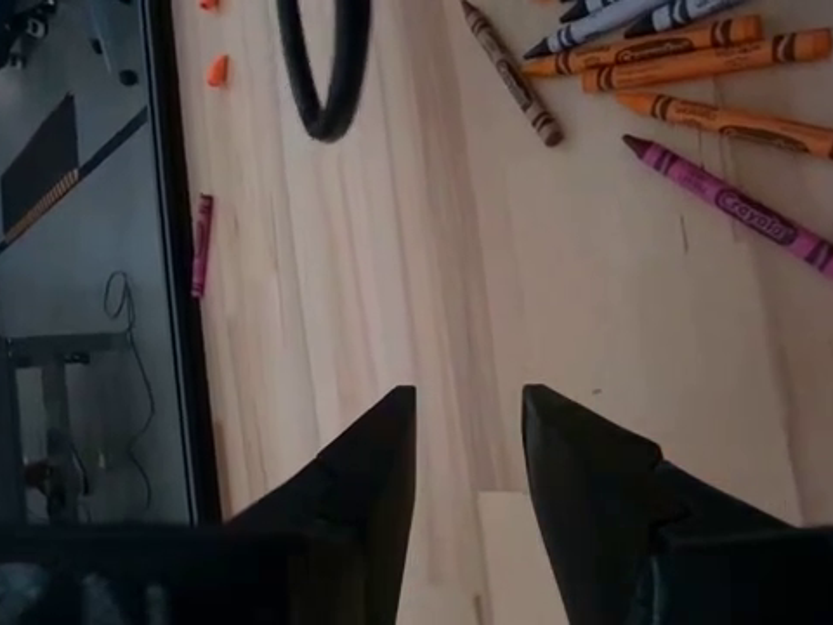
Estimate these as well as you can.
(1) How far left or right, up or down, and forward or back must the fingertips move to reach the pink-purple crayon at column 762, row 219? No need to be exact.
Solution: Right: 10 centimetres; up: 2 centimetres; forward: 9 centimetres
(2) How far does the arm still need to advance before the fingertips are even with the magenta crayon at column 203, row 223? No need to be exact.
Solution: ~34 centimetres
